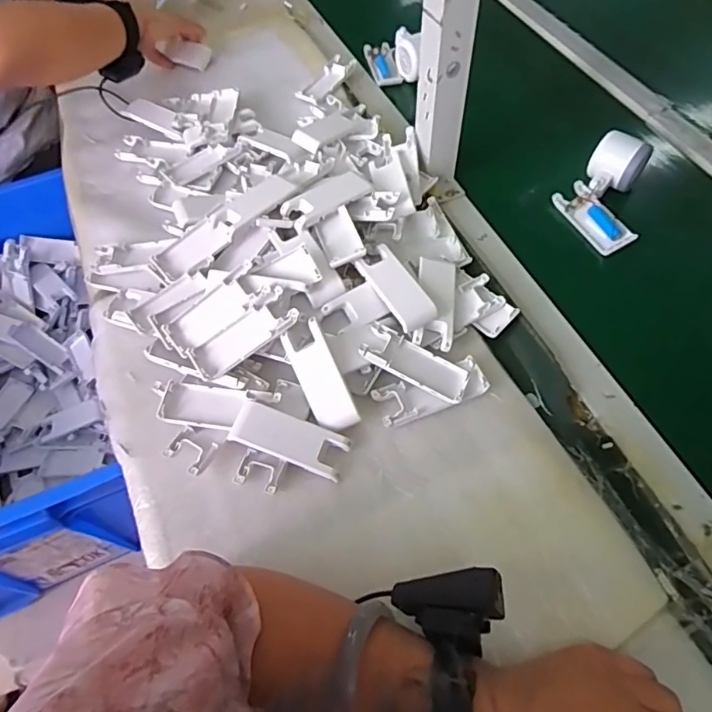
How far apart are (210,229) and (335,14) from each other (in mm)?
968

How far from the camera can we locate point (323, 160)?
1.962 feet

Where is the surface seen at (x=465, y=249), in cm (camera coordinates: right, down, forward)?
(12.1, -11.7, 56.7)

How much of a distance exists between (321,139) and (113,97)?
0.328 meters

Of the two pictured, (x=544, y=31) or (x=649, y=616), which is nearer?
(x=649, y=616)

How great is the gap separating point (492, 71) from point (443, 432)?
61.7 centimetres

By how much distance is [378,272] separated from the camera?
50.9 cm

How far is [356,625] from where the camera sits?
332 millimetres

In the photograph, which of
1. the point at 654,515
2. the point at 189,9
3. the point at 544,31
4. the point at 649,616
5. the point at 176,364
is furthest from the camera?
the point at 189,9

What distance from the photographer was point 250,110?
2.293 ft

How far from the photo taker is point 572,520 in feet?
1.369

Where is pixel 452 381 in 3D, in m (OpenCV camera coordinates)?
(0.090, 0.023, 0.477)

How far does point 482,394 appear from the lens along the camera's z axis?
0.477 meters

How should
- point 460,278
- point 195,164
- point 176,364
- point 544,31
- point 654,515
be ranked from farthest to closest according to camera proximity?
point 544,31 > point 195,164 > point 460,278 > point 176,364 > point 654,515

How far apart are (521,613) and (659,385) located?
42.6 cm

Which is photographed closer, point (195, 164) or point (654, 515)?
point (654, 515)

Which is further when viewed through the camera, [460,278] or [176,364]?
[460,278]

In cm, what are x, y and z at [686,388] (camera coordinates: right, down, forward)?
(41.5, 4.0, 64.7)

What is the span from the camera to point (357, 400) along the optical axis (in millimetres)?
481

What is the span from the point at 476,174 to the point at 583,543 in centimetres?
61.3

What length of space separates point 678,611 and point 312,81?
2.497 feet

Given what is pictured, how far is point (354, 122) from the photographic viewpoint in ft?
2.136

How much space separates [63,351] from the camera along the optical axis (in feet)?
2.485
